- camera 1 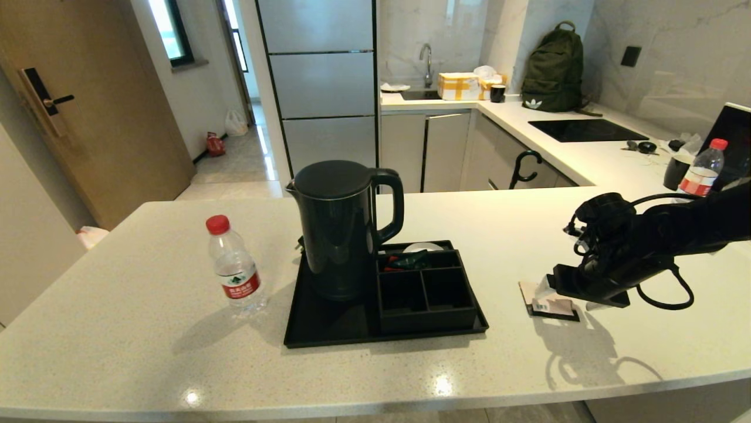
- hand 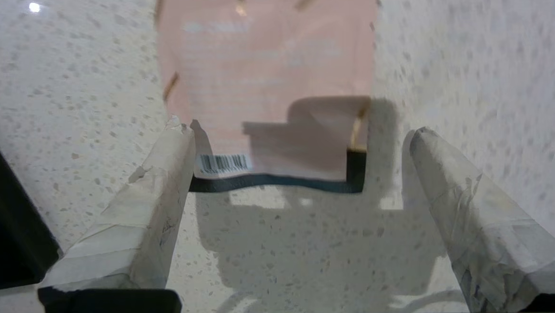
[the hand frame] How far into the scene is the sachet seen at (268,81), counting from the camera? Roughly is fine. Roughly 12 cm
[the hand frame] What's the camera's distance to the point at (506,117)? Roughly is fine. Roughly 12 cm
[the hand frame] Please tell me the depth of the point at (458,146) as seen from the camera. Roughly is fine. Roughly 12 cm
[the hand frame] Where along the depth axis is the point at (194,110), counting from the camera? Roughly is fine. Roughly 13 cm
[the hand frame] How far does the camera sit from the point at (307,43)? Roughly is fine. Roughly 12 cm
